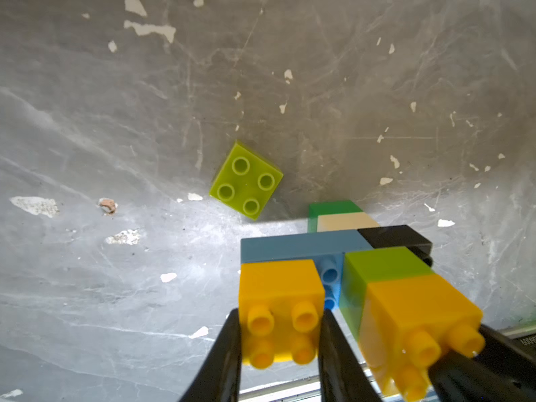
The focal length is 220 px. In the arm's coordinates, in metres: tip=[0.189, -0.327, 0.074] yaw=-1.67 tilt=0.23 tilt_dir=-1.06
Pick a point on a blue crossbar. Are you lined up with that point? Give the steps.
Blue crossbar: pixel (293, 245)
Where the gripper would land: (276, 324)
Error right in the picture ≈ 0.012 m
Error up in the picture ≈ 0.022 m
Picture right, in the arm's axes = (cos(yaw), sin(yaw)) = (cos(-1.67), sin(-1.67)) = (-0.099, -0.995)
Picture up, in the arm's axes = (-sin(yaw), cos(yaw)) = (0.995, -0.099)
Move = error right * picture right + error up * picture up = 0.012 * (-0.099, -0.995) + 0.022 * (0.995, -0.099) = (0.021, -0.014) m
New position = tip + move = (0.189, -0.327) + (0.021, -0.014) = (0.210, -0.341) m
Length of the move = sqrt(0.021^2 + (-0.014)^2) = 0.025 m
Lined up (within 0.02 m)? 0.025 >= 0.02, so no
